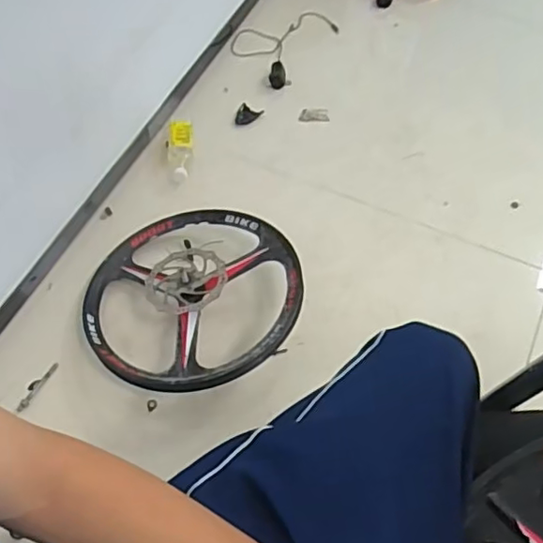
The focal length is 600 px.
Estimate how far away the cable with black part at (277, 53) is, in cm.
160.0
